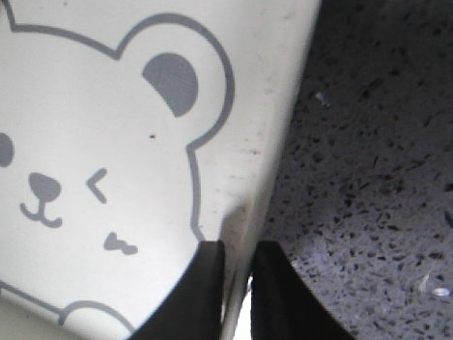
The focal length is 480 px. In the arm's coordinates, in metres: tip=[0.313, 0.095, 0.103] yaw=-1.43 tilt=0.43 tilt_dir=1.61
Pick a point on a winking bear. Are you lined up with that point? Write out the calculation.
Winking bear: pixel (47, 174)
Where the gripper would land: (245, 274)
Gap right in the image ~ -0.076 m
Gap up in the image ~ 0.010 m
Image right, in the arm's axes = (cos(yaw), sin(yaw)) = (cos(-1.43), sin(-1.43)) = (0.140, -0.990)
Image up, in the arm's axes = (-sin(yaw), cos(yaw)) = (0.990, 0.140)
Move = gap right * image right + gap up * image up = -0.076 * (0.140, -0.990) + 0.010 * (0.990, 0.140) = (-0.001, 0.077) m
New position = tip + move = (0.313, 0.095) + (-0.001, 0.077) = (0.312, 0.172) m
Length of the move = sqrt((-0.001)**2 + 0.077**2) = 0.077 m
Lined up (within 0.02 m)? 0.077 >= 0.02, so no
